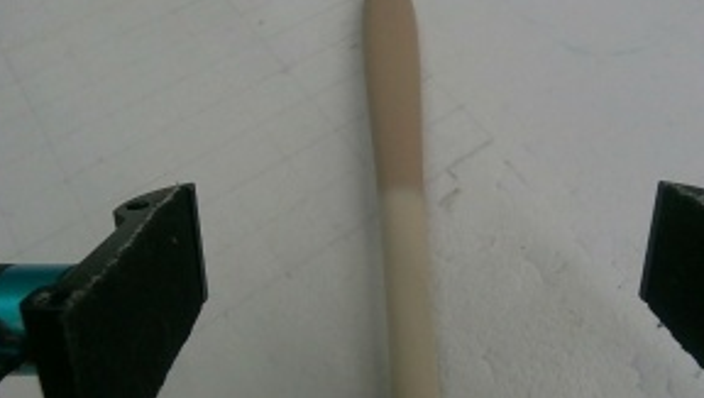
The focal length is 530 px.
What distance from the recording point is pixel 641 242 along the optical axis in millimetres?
187

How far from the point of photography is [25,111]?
0.705ft

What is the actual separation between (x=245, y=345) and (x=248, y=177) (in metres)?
0.062

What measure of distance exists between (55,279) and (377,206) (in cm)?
13.1

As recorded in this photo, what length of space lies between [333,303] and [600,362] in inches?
3.45

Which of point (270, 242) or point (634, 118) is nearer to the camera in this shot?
point (270, 242)

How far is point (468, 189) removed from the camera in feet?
0.648

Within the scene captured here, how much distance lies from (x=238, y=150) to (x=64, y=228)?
67mm

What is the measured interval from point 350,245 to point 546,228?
0.232 ft

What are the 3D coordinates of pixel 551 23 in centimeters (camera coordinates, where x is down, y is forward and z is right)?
(-8.1, 23.9, 9.1)

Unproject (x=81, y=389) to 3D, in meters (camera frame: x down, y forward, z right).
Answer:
(0.023, 0.064, -0.032)

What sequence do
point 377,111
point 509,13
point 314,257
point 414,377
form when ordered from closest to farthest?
point 414,377 → point 314,257 → point 377,111 → point 509,13

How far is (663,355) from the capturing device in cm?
16.9

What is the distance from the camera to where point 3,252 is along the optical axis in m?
0.186

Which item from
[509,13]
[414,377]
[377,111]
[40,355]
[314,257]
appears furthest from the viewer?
[509,13]

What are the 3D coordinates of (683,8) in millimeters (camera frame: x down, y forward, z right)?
(-91, 245, 158)

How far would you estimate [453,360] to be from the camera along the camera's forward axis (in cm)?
16.8

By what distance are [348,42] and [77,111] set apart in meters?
0.115

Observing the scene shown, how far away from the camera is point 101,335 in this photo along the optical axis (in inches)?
2.66

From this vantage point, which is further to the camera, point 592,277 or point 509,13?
point 509,13

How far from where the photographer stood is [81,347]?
0.064 m

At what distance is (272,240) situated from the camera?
188 millimetres

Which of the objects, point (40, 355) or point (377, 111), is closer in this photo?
point (40, 355)
